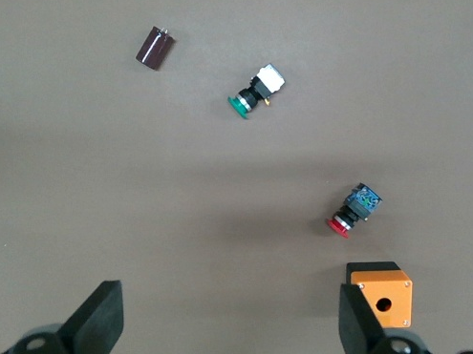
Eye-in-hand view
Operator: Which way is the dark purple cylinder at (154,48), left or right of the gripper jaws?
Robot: left
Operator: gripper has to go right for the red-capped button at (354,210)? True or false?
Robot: true
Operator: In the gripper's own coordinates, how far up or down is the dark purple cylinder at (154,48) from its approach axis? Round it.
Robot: up 0.17 meters
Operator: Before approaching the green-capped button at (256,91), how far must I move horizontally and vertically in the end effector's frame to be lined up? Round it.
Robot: right 0.01 meters; up 0.11 meters
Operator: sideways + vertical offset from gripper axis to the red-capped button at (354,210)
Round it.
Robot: right 0.15 meters; down 0.06 meters
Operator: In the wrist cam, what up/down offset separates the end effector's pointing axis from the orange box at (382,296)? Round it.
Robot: down 0.17 meters
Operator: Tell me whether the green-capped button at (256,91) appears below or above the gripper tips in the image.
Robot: above
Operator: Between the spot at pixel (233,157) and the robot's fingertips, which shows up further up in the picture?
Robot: the spot at pixel (233,157)
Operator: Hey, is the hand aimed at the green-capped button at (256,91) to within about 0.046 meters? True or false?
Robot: false
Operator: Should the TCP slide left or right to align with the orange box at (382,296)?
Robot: right
